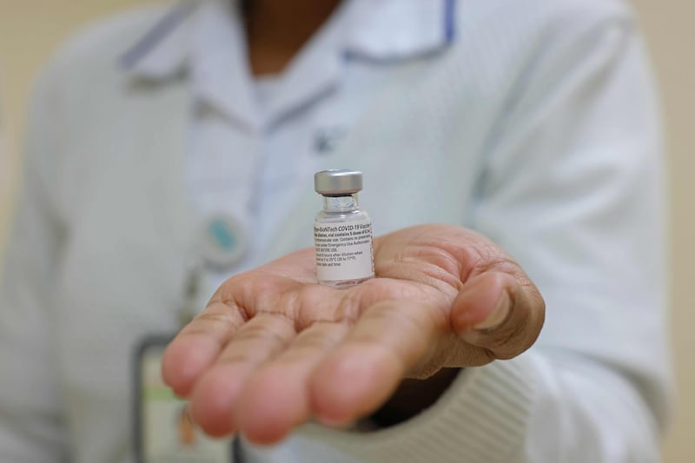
Query: From end to end, how long is the silver cap on vial near (338, 182)?
Result: Looks like 1.4 centimetres.
Query: With the gripper opened to 3 centimetres, will the vial label near (344, 250) fit between the fingers?
Result: yep
Query: Tell me the distance between the vial label near (344, 250) and the glass vial near (342, 231).
Result: 0.6 centimetres
Query: the glass vial near (342, 231), width
Result: The glass vial near (342, 231): about 1.7 centimetres.
